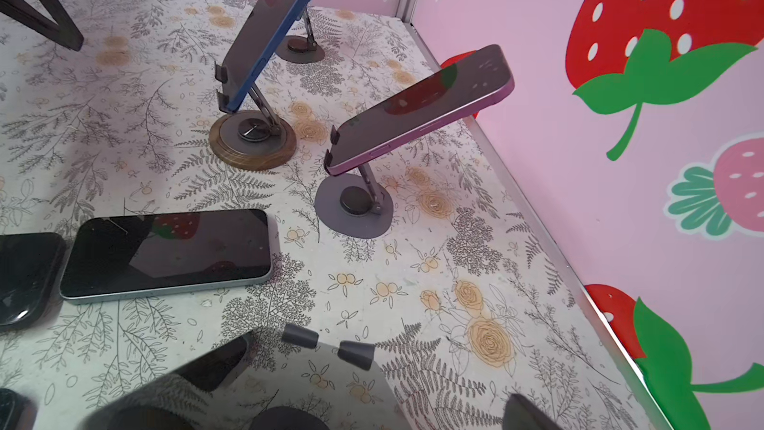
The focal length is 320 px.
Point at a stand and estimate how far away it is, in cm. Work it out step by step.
Location: (253, 138)
Edges: (228, 164), (277, 116)
Span in pixels = √((277 − 228)² + (164 − 116)²) = 69 px
Actual span ≈ 7.2 cm
Distance = focal length × actual span / span in pixels = 320 × 7.2 / 69 = 33.4 cm
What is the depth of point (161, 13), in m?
0.50
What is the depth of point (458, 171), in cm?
40.5
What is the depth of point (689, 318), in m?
0.27
